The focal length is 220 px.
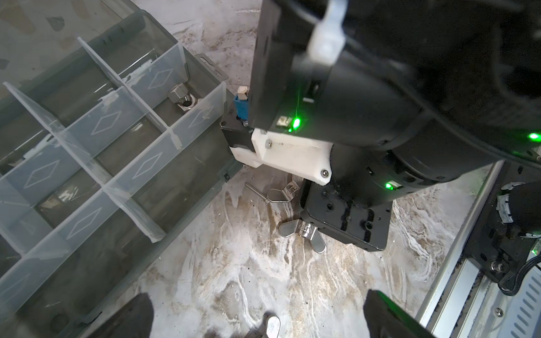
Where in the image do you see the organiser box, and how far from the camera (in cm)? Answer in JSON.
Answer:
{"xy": [196, 174], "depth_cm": 25.5}

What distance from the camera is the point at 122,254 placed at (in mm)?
218

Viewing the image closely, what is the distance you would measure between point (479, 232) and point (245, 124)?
13.24 inches

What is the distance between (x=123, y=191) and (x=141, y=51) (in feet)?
0.602

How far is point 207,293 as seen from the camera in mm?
223

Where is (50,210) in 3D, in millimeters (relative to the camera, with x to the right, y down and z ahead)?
(-233, 41, 216)

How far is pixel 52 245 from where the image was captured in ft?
0.555

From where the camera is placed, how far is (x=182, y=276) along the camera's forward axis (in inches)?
8.78

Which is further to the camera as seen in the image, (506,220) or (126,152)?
(506,220)

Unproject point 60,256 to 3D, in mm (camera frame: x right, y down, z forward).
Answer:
(-197, 76, 189)

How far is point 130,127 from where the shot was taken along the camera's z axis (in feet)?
0.838

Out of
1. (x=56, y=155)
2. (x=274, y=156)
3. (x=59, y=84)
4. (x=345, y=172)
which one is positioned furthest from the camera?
(x=59, y=84)

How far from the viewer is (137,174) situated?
21.0 centimetres

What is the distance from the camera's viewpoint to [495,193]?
1.039ft

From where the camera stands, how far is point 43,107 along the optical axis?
8.81 inches

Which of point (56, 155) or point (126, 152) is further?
point (126, 152)

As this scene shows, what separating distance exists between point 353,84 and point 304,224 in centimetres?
20.3

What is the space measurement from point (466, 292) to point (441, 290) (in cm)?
3.6
